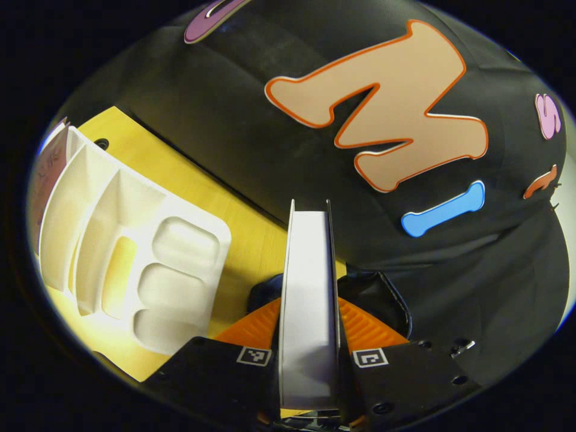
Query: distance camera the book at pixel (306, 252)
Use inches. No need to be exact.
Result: About 5 inches.
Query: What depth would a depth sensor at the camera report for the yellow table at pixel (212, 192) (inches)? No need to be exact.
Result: About 19 inches.
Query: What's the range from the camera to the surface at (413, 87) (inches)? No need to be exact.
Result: About 7 inches.
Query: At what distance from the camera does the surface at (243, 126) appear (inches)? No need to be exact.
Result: About 12 inches.
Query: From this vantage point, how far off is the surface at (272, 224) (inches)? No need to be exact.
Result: About 24 inches.
